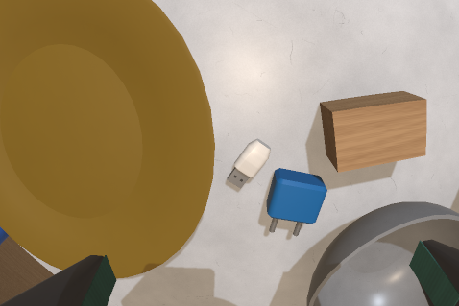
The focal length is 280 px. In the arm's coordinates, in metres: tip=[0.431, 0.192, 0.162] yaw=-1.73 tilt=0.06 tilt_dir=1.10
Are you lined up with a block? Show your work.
Block: pixel (374, 129)
Where the gripper would land: (260, 151)
Gap right in the picture ≈ 0.067 m
Gap up in the picture ≈ 0.023 m
Picture right, in the arm's axes = (cos(yaw), sin(yaw)) = (cos(-1.73), sin(-1.73)) = (-0.159, -0.987)
Picture up, in the arm's axes = (-sin(yaw), cos(yaw)) = (0.987, -0.159)
Move = gap right × picture right + gap up × picture up = 0.067 × (-0.159, -0.987) + 0.023 × (0.987, -0.159) = (0.012, -0.070) m
New position = tip + move = (0.431, 0.192) + (0.012, -0.070) = (0.443, 0.122) m
Distance to move = √(0.012² + (-0.070)²) = 0.071 m
Lined up (within 0.02 m)? 0.071 ≥ 0.02, so no
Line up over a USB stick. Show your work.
USB stick: pixel (249, 162)
Where the gripper would land: (260, 151)
Gap right in the picture ≈ -0.008 m
Gap up in the picture ≈ -0.007 m
Picture right, in the arm's axes = (cos(yaw), sin(yaw)) = (cos(-1.73), sin(-1.73)) = (-0.159, -0.987)
Picture up, in the arm's axes = (-sin(yaw), cos(yaw)) = (0.987, -0.159)
Move = gap right × picture right + gap up × picture up = -0.008 × (-0.159, -0.987) + (-0.007) × (0.987, -0.159) = (-0.006, 0.009) m
New position = tip + move = (0.431, 0.192) + (-0.006, 0.009) = (0.425, 0.201) m
Distance to move = √((-0.006)² + 0.009²) = 0.011 m
Lined up already (within 0.02 m)? 0.011 < 0.02, so yes
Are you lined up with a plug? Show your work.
Plug: pixel (295, 198)
Where the gripper would land: (260, 151)
Gap right in the picture ≈ 0.023 m
Gap up in the picture ≈ -0.028 m
Picture right, in the arm's axes = (cos(yaw), sin(yaw)) = (cos(-1.73), sin(-1.73)) = (-0.159, -0.987)
Picture up, in the arm's axes = (-sin(yaw), cos(yaw)) = (0.987, -0.159)
Move = gap right × picture right + gap up × picture up = 0.023 × (-0.159, -0.987) + (-0.028) × (0.987, -0.159) = (-0.031, -0.018) m
New position = tip + move = (0.431, 0.192) + (-0.031, -0.018) = (0.400, 0.174) m
Distance to move = √((-0.031)² + (-0.018)²) = 0.036 m
Lined up (within 0.02 m)? 0.036 ≥ 0.02, so no
